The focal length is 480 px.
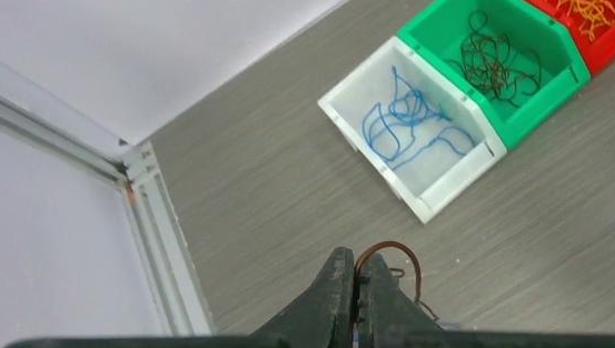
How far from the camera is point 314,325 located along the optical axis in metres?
0.085

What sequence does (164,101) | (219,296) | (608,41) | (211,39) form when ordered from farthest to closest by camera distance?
(164,101)
(211,39)
(219,296)
(608,41)

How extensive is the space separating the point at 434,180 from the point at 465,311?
153mm

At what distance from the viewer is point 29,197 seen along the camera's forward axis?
2.010ft

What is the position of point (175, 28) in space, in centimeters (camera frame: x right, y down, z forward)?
(-17.3, -19.3, 67.2)

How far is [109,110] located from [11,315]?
333 millimetres

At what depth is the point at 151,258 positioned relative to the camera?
2.346 feet

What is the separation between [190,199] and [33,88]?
0.238 metres

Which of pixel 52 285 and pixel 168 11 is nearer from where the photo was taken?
pixel 52 285

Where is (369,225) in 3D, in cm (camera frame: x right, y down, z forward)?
(7.4, 6.1, 56.1)

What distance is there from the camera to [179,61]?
2.330 feet

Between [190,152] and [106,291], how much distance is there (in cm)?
22.1

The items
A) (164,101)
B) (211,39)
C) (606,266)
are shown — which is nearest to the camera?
(606,266)

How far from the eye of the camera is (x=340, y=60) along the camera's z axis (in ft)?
2.227

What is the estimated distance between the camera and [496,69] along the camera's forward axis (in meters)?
0.567

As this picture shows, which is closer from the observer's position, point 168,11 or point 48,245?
point 48,245

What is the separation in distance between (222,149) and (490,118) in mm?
378

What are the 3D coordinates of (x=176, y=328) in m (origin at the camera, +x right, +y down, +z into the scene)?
(-0.171, 0.204, 0.643)

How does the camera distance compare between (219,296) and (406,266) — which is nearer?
(406,266)

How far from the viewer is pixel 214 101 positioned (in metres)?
0.747

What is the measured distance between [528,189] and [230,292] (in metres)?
0.374

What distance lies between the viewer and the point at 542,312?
44.7 centimetres

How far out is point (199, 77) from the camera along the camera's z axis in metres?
0.745
